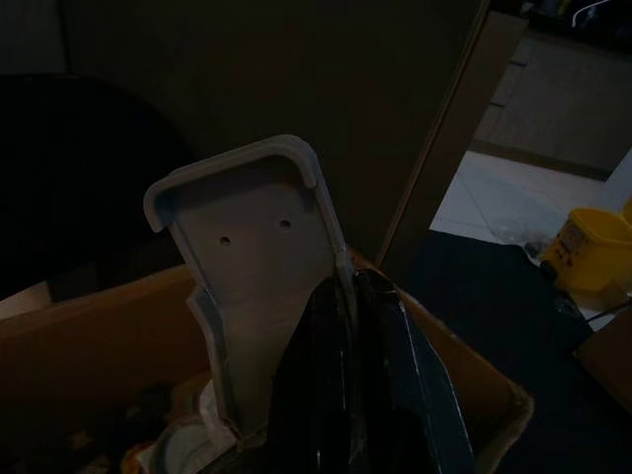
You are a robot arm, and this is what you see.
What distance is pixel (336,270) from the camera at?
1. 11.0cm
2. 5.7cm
1. 11.0cm
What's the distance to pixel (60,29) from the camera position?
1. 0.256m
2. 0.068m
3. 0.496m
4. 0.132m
3. 0.496m
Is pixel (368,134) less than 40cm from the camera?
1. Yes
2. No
2. No
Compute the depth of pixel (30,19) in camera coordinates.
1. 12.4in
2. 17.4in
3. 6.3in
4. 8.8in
2. 17.4in
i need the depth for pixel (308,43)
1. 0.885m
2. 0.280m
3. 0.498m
3. 0.498m
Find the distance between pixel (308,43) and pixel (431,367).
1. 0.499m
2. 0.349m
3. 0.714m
1. 0.499m
